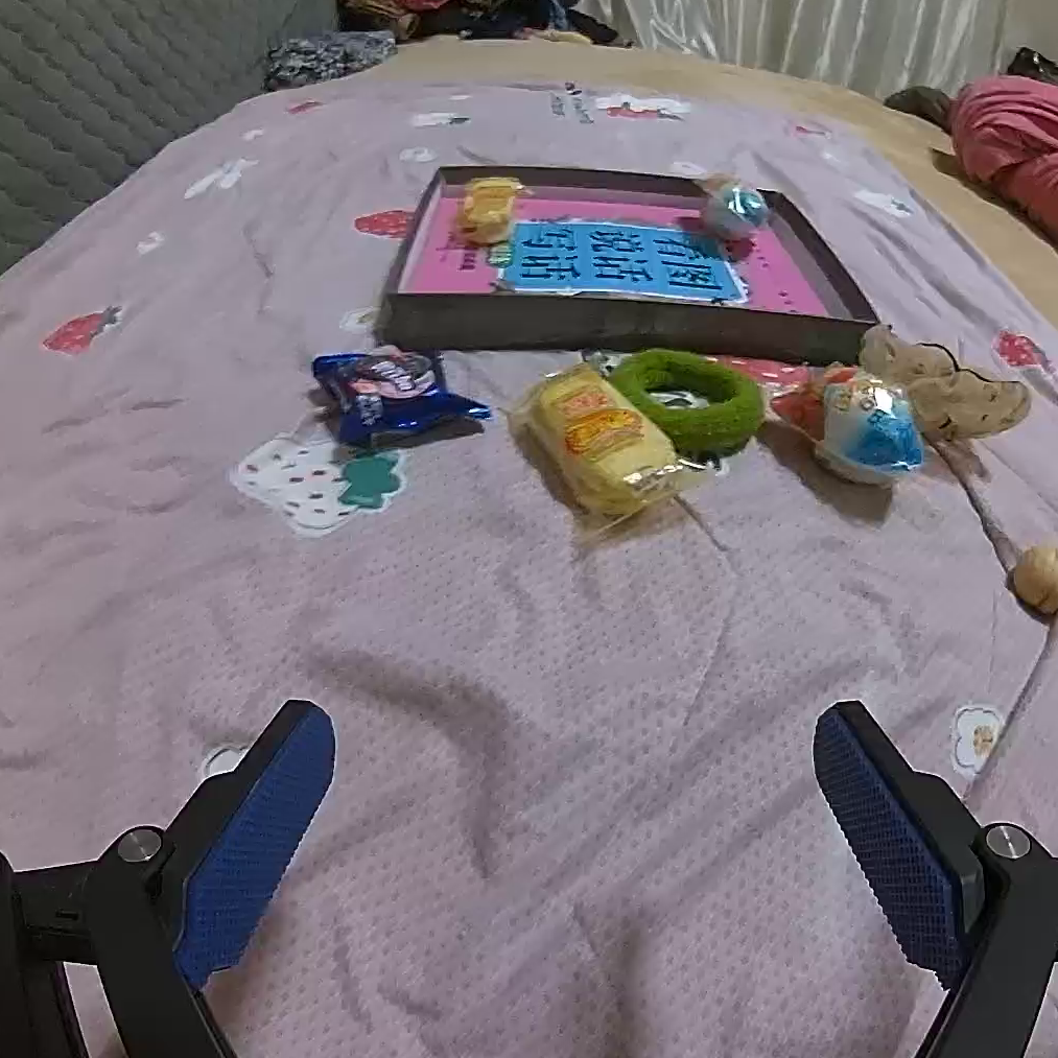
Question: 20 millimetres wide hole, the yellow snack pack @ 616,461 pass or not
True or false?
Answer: false

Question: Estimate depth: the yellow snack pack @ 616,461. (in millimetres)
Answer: ~260 millimetres

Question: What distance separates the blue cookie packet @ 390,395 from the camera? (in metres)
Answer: ~0.280 metres

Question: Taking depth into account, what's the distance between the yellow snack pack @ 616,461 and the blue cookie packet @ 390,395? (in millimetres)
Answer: ~108 millimetres

